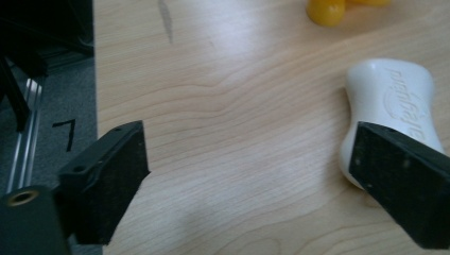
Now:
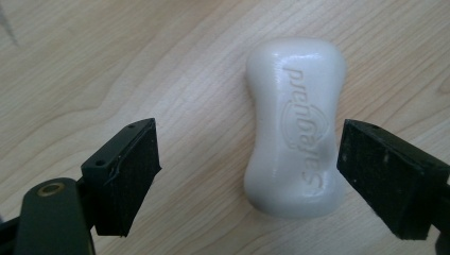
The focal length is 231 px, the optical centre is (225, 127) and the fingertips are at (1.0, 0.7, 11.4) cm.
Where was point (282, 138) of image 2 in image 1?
[384, 110]
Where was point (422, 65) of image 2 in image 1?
out of view
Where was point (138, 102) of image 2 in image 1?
[246, 90]
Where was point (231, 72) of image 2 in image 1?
[327, 87]
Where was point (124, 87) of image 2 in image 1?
[238, 79]
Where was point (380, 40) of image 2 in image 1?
out of view
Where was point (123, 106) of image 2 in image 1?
[233, 90]
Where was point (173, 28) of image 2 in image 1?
[285, 54]
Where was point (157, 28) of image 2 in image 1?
[273, 52]
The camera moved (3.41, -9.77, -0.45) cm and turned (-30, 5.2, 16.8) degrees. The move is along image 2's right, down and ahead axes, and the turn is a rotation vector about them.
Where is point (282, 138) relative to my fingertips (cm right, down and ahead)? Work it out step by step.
Same point in image 1: (384, 110)
Lens distortion: small
With the camera's turn undone = (384, 110) rotated by (30, -5.2, -16.8) degrees = (358, -80)
Shift in y = -80 - 138 = -218 px
Pixels from centre = -80 - 127 = -207 px
Depth = (focal length * move down - pixels from centre * move ahead) / shift = (231 * (-9.77) - (-207) * (-0.45)) / (-218) = (-2256.87 - 93.15) / (-218) = -2350.02 / (-218) = 10.8 cm
Right of the camera = (x - centre x) * depth / focal length = (282 - 225) * 10.8 / 231 = 2.7 cm
Down from the camera = (y - centre y) * depth / focal length = (138 - 127) * 10.8 / 231 = 0.5 cm
From the fingertips = (right, down, depth) - fingertips = (2.7, 0.5, 10.8) - (1.0, 0.7, 11.4) = (1.7, -0.2, -0.6) cm
Is that point where the fingertips would close? yes
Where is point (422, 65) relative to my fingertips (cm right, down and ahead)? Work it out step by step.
Same point in image 1: out of view, so can't triangulate
Depth: about 13.2 cm
Right of the camera: about 11.4 cm
Down from the camera: about -3.6 cm
From the fingertips = (right, down, depth) - fingertips = (11.4, -3.6, 13.2) - (1.0, 0.7, 11.4) = (10.4, -4.3, 1.8) cm
Is that point where the fingertips would close? no
